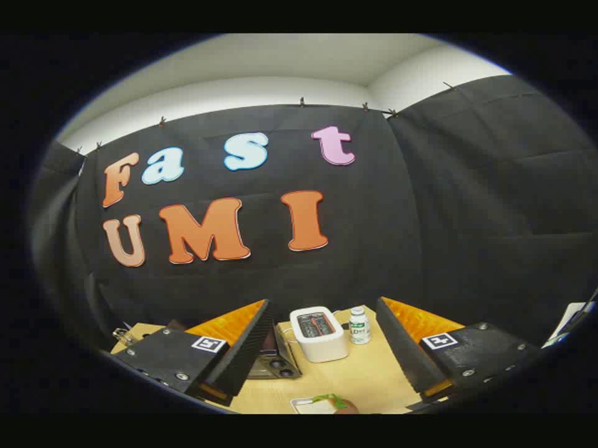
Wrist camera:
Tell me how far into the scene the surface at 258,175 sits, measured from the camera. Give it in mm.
802 mm
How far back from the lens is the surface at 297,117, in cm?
85.2 cm
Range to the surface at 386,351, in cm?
45.4 cm
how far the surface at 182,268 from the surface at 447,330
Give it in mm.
908 mm
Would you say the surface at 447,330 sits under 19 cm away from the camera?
yep
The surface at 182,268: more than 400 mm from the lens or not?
yep
